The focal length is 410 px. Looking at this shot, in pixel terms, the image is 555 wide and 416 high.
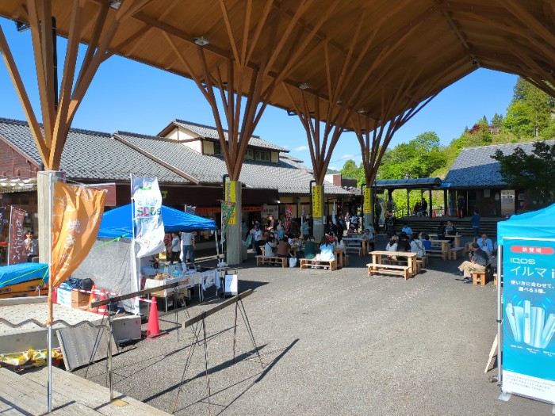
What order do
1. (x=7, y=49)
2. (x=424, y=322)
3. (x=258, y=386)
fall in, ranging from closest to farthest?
(x=258, y=386) → (x=424, y=322) → (x=7, y=49)

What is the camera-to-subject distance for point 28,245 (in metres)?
13.9

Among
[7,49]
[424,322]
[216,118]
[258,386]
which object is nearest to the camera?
[258,386]

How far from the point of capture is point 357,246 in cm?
1862

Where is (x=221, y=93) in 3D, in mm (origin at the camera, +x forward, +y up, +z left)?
(15305, 4342, 2111)

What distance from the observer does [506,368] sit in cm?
479

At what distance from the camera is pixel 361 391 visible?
16.4ft

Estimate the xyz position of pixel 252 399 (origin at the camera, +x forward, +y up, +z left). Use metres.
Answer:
(4.82, -2.28, 0.30)

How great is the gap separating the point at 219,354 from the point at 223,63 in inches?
538

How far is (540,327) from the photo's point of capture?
4555mm

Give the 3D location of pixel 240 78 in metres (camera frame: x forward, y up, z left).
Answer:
(14.14, 4.51, 1.29)

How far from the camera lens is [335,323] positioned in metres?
7.79

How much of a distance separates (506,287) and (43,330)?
6556mm

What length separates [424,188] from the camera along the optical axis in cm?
2900

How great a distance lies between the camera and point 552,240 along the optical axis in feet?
14.5

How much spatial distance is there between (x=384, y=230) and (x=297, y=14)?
18564 millimetres

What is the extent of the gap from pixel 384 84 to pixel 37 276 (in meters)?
20.2

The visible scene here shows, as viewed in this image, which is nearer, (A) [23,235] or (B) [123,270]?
(B) [123,270]

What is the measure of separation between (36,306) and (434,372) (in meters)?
7.36

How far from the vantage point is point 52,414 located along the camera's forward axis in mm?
4414

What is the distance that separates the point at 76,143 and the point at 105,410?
53.4 feet

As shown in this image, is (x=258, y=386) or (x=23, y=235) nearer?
(x=258, y=386)

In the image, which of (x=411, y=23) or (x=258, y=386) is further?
(x=411, y=23)
